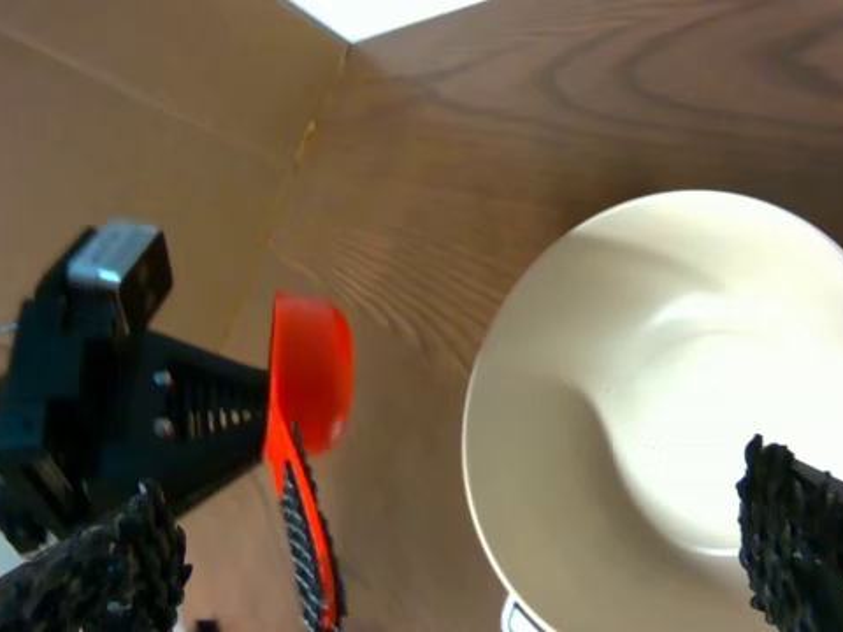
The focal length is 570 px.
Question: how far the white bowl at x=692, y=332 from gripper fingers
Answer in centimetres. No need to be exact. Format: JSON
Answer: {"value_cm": 20}

